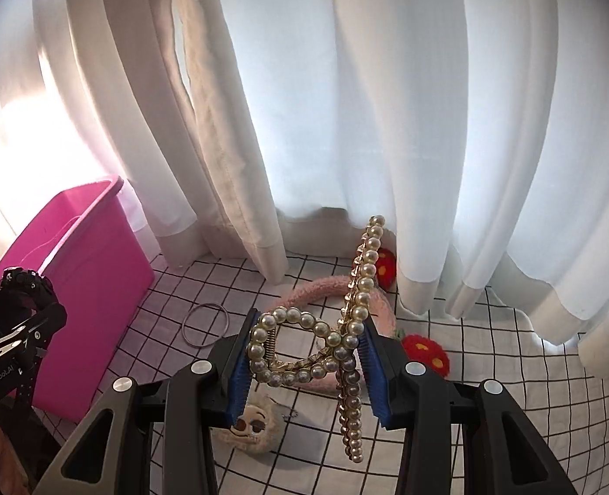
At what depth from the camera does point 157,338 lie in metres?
0.327

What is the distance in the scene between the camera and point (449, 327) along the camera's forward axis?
294 mm

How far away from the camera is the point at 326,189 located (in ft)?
1.082

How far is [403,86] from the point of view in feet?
0.509

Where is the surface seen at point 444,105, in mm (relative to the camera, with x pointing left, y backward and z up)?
(-100, -155, 102)

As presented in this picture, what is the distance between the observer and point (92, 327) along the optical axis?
26.8cm

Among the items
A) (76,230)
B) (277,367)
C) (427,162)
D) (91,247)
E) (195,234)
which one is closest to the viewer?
(277,367)

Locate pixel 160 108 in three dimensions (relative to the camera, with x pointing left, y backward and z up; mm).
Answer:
(170, -254, 165)

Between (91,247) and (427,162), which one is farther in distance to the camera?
(91,247)

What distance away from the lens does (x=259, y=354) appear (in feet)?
0.311

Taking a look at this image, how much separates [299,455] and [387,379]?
8.81 inches

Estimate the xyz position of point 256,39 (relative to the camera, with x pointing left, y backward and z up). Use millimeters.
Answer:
(48, -210, 212)

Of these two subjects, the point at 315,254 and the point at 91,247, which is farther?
the point at 315,254

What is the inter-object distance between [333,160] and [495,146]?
180 millimetres

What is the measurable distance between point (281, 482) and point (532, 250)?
1.227 feet

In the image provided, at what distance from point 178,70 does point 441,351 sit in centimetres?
40.3

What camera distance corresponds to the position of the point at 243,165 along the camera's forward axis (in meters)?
0.254

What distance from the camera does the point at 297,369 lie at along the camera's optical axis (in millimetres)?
102

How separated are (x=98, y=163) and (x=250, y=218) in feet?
0.905

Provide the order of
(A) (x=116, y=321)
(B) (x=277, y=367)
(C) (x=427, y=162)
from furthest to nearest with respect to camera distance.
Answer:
(A) (x=116, y=321), (C) (x=427, y=162), (B) (x=277, y=367)

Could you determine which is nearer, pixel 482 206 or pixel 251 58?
pixel 482 206

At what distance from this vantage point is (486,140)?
6.81 inches

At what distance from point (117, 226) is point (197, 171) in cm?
14.1
